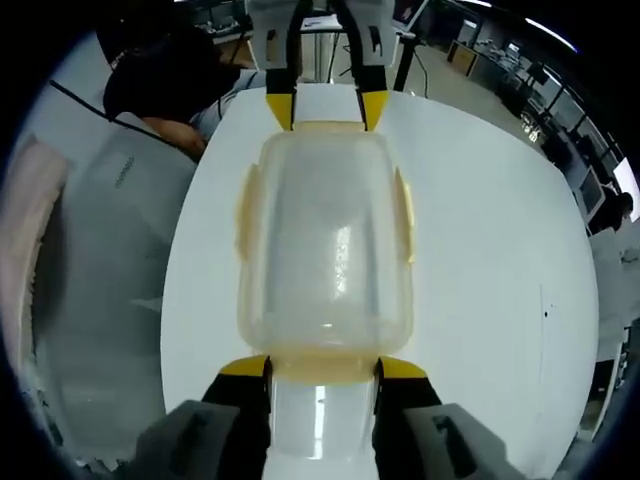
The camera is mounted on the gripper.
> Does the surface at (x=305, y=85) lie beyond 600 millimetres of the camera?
No
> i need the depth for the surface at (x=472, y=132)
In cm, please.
Approx. 32.4 centimetres
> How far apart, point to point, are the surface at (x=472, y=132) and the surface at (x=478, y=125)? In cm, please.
Approx. 7.4 centimetres
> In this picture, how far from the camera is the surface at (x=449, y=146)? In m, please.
Approx. 0.294 metres
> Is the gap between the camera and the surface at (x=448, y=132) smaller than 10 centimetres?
No
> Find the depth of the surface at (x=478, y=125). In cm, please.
Approx. 34.1 centimetres
